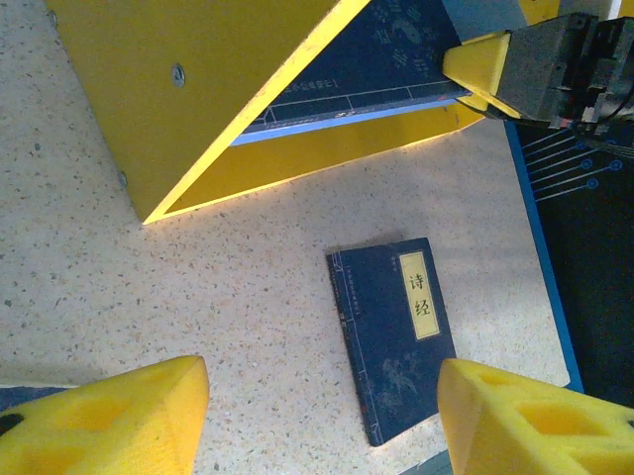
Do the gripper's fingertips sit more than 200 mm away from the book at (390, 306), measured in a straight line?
yes
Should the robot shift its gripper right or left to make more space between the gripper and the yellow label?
left
